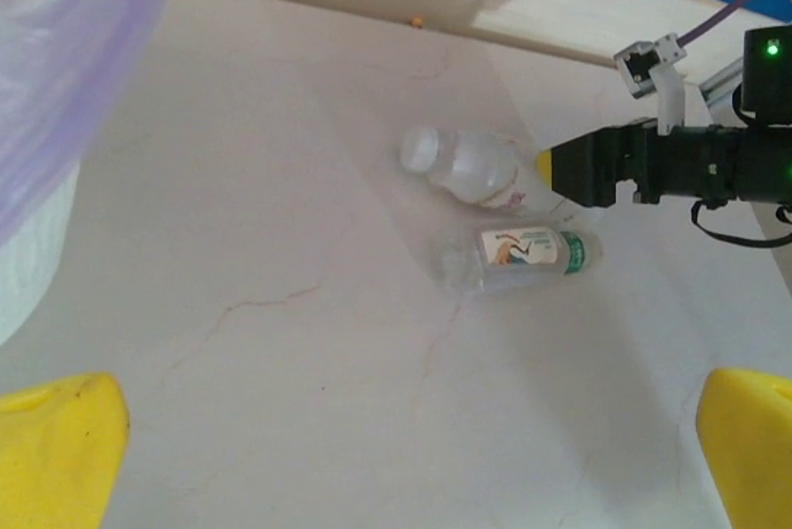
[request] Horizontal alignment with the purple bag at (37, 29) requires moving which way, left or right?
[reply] left
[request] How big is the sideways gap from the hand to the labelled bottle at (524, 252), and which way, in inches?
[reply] 3.8 inches right
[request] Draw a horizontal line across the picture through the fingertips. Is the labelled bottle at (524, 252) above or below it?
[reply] above
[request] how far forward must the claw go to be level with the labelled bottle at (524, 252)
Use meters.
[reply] 0.329 meters
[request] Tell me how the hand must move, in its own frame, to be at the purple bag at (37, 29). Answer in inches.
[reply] 2.8 inches left, 2.1 inches up and 1.5 inches forward
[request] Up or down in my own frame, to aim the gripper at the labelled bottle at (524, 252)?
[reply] down
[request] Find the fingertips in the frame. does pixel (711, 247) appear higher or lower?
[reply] higher
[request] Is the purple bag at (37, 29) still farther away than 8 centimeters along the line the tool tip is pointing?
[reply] no
